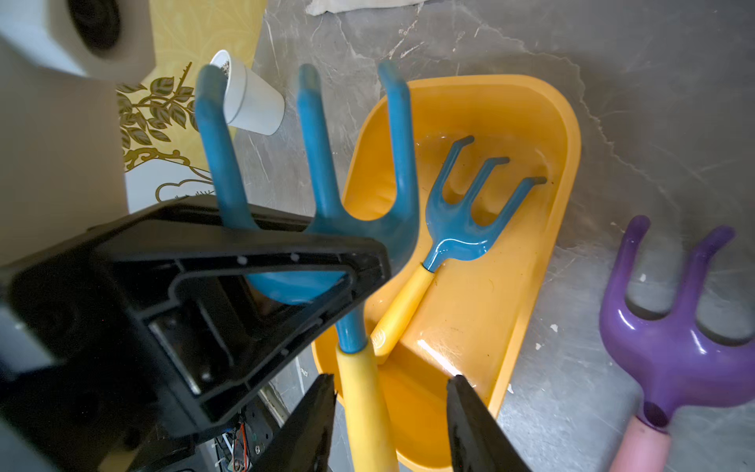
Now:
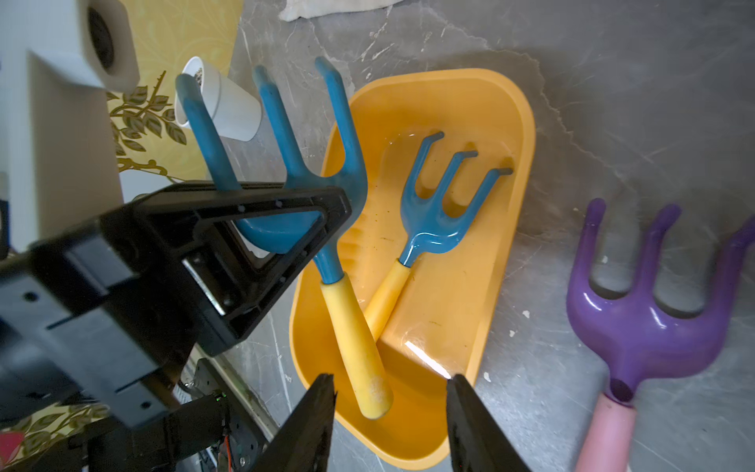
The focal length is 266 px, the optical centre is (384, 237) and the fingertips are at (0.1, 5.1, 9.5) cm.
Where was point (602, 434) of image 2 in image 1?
[633, 458]
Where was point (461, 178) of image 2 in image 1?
[491, 184]
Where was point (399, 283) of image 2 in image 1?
[422, 288]
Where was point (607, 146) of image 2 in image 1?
[651, 160]
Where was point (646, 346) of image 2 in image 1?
[684, 371]
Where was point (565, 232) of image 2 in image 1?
[600, 246]
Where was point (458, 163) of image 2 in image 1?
[489, 169]
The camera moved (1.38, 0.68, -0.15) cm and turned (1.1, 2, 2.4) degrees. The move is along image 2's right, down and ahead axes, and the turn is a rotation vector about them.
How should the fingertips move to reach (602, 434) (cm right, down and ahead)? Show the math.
In image 1: (633, 458)
Lens distortion: small
Corrected for the turn = (633, 458) rotated by (-1.1, -2, -2.4) degrees = (629, 449)
Disparity in x = 629 - 602 = 27 px
Pixels from centre = 629 - 384 = 245 px
Depth = (focal length * move right - pixels from centre * move ahead) / disparity = (266 * 1.38 - 245 * (-0.15)) / 27 = (367.08 - (-36.75)) / 27 = 403.83 / 27 = 15.0 cm
Right of the camera ~ 12.3 cm
Down from the camera ~ 10.4 cm
From the fingertips = (right, down, depth) - fingertips = (12.3, 10.4, 15.0) - (0.1, 5.1, 9.5) = (12.2, 5.3, 5.5) cm
Would closing now pinch that exact spot? no
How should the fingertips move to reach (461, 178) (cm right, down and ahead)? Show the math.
In image 1: (491, 184)
Lens distortion: small
Corrected for the turn = (491, 184) rotated by (-1.1, -2, -2.4) degrees = (478, 186)
Disparity in x = 478 - 461 = 17 px
Pixels from centre = 478 - 384 = 94 px
Depth = (focal length * move right - pixels from centre * move ahead) / disparity = (266 * 1.38 - 94 * (-0.15)) / 17 = (367.08 - (-14.1)) / 17 = 381.18 / 17 = 22.4 cm
Right of the camera ~ 6.4 cm
Down from the camera ~ -4.6 cm
From the fingertips = (right, down, depth) - fingertips = (6.4, -4.6, 22.4) - (0.1, 5.1, 9.5) = (6.3, -9.7, 12.9) cm
Would closing now pinch that exact spot? no
